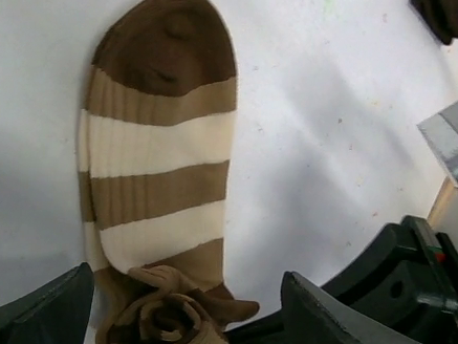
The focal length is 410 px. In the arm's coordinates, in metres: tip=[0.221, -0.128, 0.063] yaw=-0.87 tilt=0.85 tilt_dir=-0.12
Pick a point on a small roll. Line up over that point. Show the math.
Small roll: pixel (162, 337)
Going straight down, the gripper lands at: (115, 236)
Error right in the picture ≈ 0.009 m
Error up in the picture ≈ -0.045 m
Picture right, in the arm's axes = (cos(yaw), sin(yaw)) = (cos(-0.87), sin(-0.87)) = (0.645, -0.764)
Picture up, in the arm's axes = (-sin(yaw), cos(yaw)) = (0.764, 0.645)
Move = error right × picture right + error up × picture up = 0.009 × (0.645, -0.764) + (-0.045) × (0.764, 0.645) = (-0.029, -0.036) m
New position = tip + move = (0.221, -0.128) + (-0.029, -0.036) = (0.192, -0.164) m
Distance to move = √((-0.029)² + (-0.036)²) = 0.046 m
Lined up before moving (within 0.02 m)? 0.046 ≥ 0.02, so no
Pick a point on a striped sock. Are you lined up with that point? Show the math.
Striped sock: pixel (157, 185)
Going straight down, the gripper lands at: (115, 236)
Error right in the picture ≈ 0.024 m
Error up in the picture ≈ 0.020 m
Picture right, in the arm's axes = (cos(yaw), sin(yaw)) = (cos(-0.87), sin(-0.87)) = (0.645, -0.764)
Picture up, in the arm's axes = (-sin(yaw), cos(yaw)) = (0.764, 0.645)
Move = error right × picture right + error up × picture up = 0.024 × (0.645, -0.764) + 0.020 × (0.764, 0.645) = (0.031, -0.005) m
New position = tip + move = (0.221, -0.128) + (0.031, -0.005) = (0.252, -0.133) m
Distance to move = √(0.031² + (-0.005)²) = 0.031 m
Lined up (within 0.02 m)? 0.031 ≥ 0.02, so no
